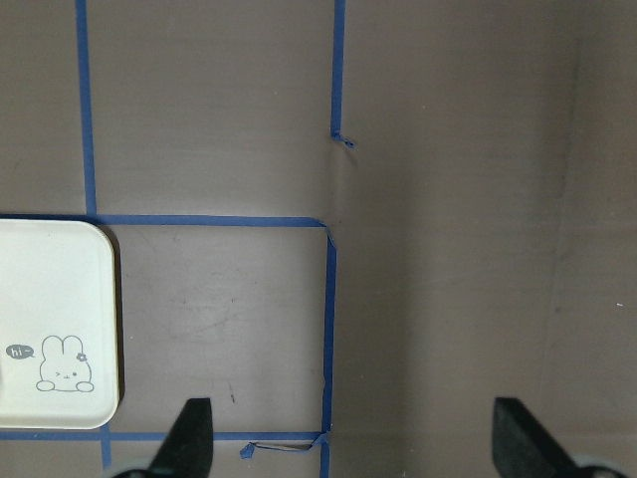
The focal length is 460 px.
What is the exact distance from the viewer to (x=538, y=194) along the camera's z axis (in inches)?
18.71

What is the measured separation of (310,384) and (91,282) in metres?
0.25

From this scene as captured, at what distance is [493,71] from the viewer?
17.76 inches

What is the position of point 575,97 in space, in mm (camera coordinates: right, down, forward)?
(253, -141, 459)

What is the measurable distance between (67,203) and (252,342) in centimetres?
23.1

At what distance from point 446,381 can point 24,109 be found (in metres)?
0.51

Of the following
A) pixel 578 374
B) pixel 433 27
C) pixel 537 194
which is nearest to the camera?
pixel 433 27

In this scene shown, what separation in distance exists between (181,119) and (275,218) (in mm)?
132

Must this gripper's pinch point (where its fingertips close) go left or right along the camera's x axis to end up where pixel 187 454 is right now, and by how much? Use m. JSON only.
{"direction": "left", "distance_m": 0.047}

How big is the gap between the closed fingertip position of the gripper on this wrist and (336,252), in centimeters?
31.8

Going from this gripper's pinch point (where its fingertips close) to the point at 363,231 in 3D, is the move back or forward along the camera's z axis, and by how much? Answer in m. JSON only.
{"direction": "forward", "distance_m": 0.312}

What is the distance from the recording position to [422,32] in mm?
442

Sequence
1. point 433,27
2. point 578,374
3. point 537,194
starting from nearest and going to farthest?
point 433,27 → point 537,194 → point 578,374

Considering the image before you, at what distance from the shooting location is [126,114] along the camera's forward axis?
0.44 metres

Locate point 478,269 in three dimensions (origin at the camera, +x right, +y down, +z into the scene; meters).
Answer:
(0.164, 0.033, 0.486)

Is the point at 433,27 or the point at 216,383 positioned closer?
the point at 433,27

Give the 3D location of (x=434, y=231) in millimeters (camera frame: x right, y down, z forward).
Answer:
(116, -7, 476)

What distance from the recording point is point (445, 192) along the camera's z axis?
47.0cm

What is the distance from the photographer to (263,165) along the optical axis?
456 millimetres

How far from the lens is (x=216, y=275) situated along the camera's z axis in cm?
47.3

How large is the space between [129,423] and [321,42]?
444 millimetres

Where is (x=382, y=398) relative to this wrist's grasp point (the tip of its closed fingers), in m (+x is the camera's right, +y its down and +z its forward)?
(0.054, 0.118, 0.346)

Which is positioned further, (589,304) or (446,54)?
(589,304)

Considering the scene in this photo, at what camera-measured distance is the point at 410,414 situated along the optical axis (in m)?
0.51

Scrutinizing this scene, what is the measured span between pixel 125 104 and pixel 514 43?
1.246ft

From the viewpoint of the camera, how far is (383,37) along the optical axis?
0.44 meters

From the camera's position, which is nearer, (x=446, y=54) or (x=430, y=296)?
(x=446, y=54)
